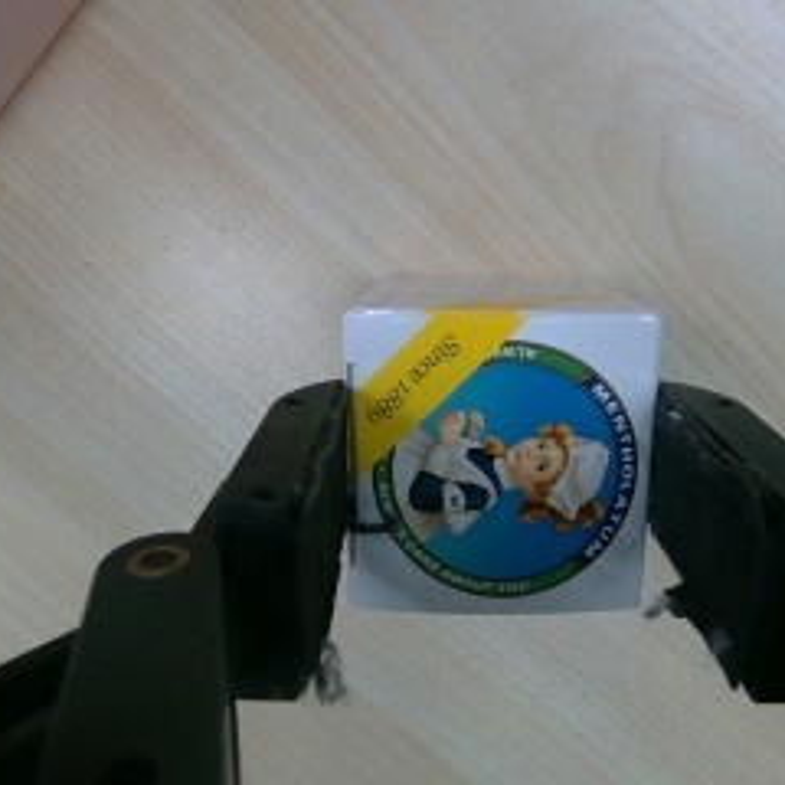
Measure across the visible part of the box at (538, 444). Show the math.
Actual span ≈ 3.6 cm
Opposite edges: (354, 444), (649, 444)
Apparent span = 649 - 354 = 295 px
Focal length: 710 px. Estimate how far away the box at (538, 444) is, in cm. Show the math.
Depth = focal length × actual span / apparent span = 710 × 3.6 / 295 = 8.7 cm
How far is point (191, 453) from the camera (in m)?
0.17
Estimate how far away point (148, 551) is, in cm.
7.0
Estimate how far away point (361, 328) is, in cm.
8.3
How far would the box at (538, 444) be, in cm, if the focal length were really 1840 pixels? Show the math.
Depth = focal length × actual span / apparent span = 1840 × 3.6 / 295 = 22.5 cm
